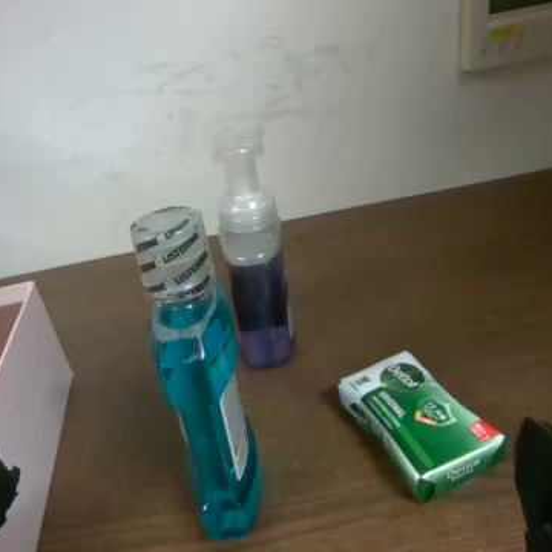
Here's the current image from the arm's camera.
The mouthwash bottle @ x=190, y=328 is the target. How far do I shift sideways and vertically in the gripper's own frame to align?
0.020 m left, then 0.038 m down

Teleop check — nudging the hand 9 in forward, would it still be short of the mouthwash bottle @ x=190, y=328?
no

